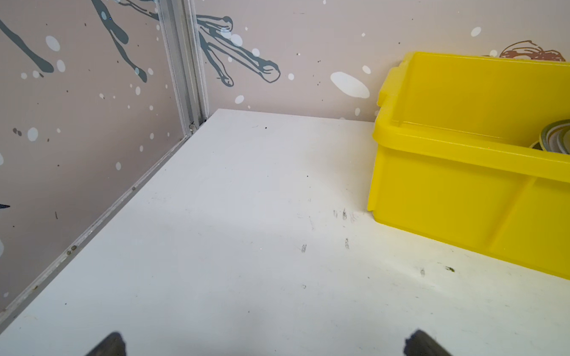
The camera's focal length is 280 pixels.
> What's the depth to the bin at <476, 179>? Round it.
22cm from the camera.
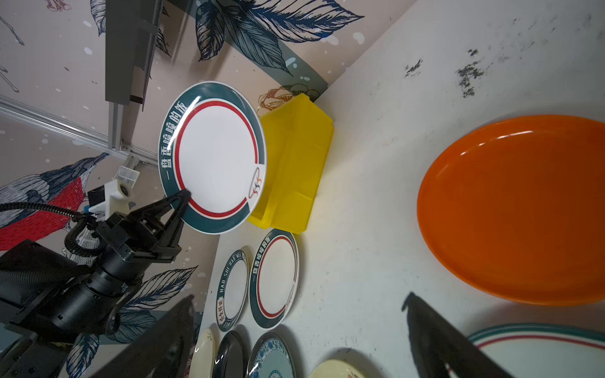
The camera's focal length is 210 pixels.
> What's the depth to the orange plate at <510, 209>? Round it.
19cm from the camera.
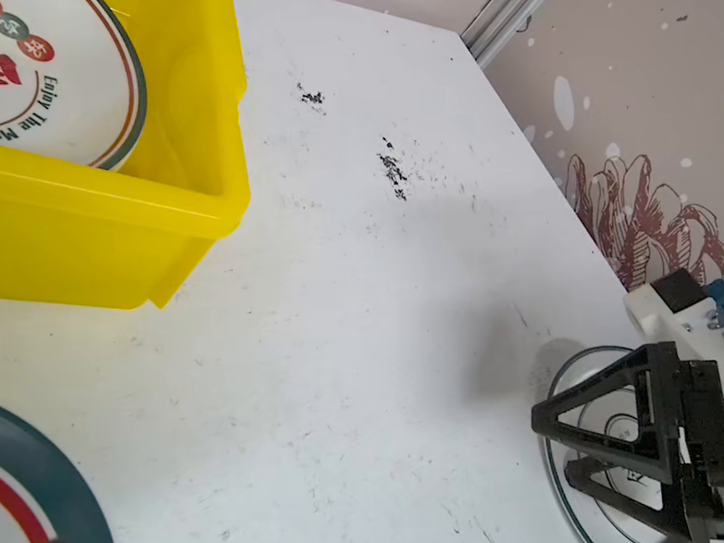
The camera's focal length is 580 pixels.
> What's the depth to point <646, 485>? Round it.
43cm from the camera.
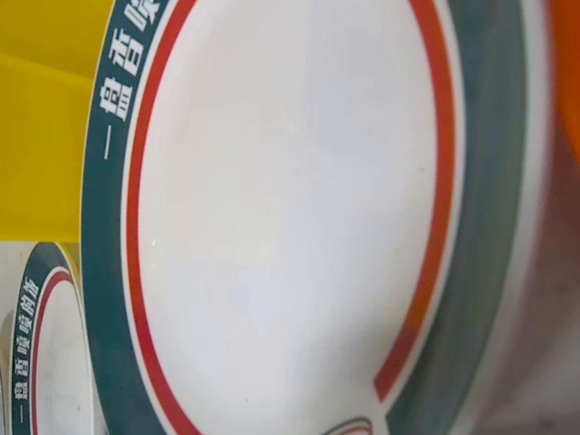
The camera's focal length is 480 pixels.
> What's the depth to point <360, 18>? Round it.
12cm from the camera.
